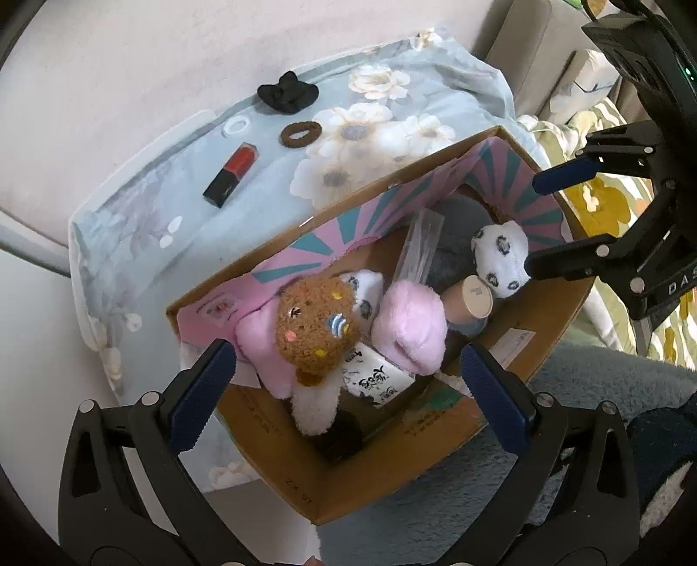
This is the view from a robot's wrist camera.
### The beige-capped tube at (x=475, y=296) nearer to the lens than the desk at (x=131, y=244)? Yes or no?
Yes.

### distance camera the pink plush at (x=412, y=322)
Roughly 18.5 cm.

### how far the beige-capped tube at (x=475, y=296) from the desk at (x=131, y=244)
They're about 38.2 cm apart.

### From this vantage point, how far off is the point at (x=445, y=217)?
I'd estimate 23.7 cm.

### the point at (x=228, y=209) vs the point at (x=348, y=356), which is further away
It would be the point at (x=228, y=209).

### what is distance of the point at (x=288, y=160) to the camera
Roughly 29.2 cm.

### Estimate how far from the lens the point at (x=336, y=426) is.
The depth is 21.3 cm.

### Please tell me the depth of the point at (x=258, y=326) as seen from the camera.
It's roughly 20.0 cm from the lens.

